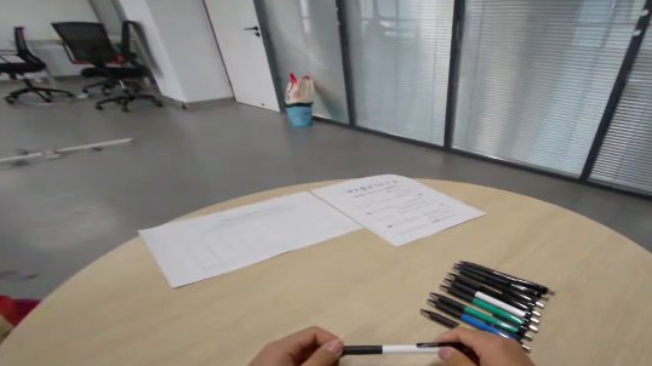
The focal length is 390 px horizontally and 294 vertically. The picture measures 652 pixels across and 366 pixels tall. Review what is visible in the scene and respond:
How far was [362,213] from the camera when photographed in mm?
723

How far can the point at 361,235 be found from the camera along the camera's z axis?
2.121ft

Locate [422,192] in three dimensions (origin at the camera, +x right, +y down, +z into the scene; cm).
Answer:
(20.2, 2.5, 79.1)

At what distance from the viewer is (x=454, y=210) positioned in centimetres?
70.2

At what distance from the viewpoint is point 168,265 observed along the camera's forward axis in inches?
24.04

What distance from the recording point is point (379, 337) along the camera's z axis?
1.349 ft

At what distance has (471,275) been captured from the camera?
1.625 ft

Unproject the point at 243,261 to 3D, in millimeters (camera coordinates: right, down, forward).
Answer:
(-115, 155, 601)

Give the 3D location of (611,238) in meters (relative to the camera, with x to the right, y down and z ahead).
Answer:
(0.479, 0.120, 0.553)

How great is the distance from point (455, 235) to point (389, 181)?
0.284 metres

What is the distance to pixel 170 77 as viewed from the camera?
228.68 inches

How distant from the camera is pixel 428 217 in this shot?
682 mm

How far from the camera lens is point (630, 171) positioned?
2.205 m
